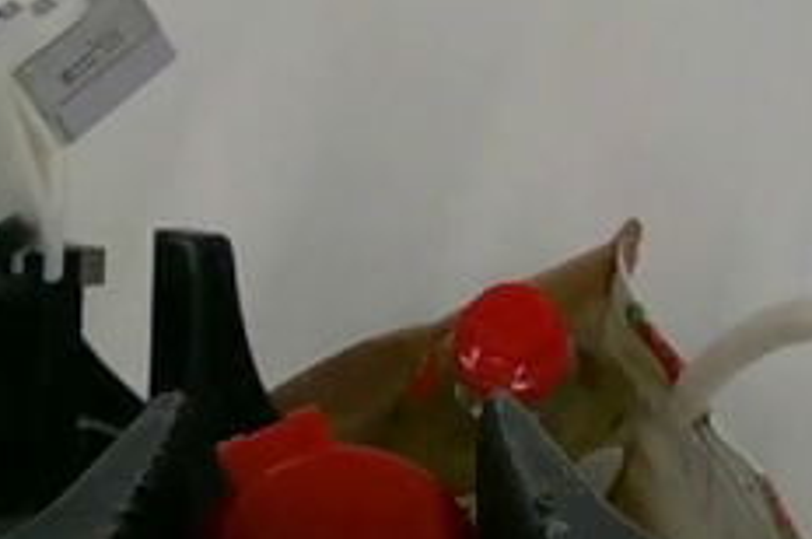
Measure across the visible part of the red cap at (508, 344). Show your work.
True span ≈ 2.9 cm
Edges: (456, 344), (568, 344)
Span in pixels = 568 - 456 = 112 px
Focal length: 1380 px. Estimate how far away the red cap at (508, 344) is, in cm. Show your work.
Distance = focal length * true span / span in pixels = 1380 * 2.9 / 112 = 35.7 cm
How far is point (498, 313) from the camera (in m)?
0.35
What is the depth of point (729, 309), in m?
0.56
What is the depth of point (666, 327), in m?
0.56
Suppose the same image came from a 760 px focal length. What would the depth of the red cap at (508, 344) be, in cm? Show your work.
Distance = focal length * true span / span in pixels = 760 * 2.9 / 112 = 19.7 cm
